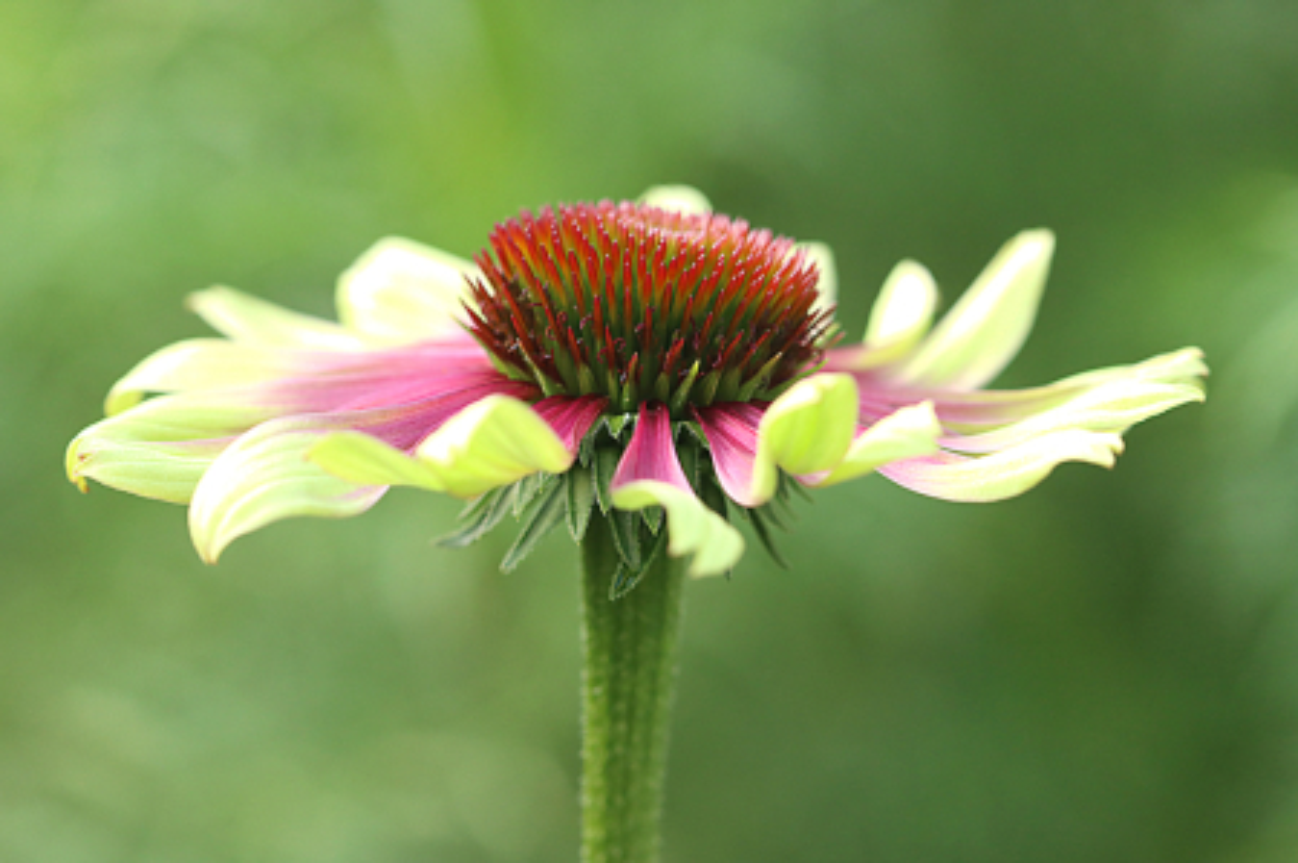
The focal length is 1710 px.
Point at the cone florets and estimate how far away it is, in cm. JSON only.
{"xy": [647, 307], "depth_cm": 14.0}
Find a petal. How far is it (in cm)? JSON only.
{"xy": [1085, 414], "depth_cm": 13.7}
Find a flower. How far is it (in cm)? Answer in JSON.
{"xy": [604, 388], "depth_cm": 14.0}
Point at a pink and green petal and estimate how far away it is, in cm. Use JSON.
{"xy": [465, 448], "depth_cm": 11.5}
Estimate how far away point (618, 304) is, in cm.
14.2
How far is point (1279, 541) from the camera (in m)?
0.202
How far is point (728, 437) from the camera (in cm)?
13.5
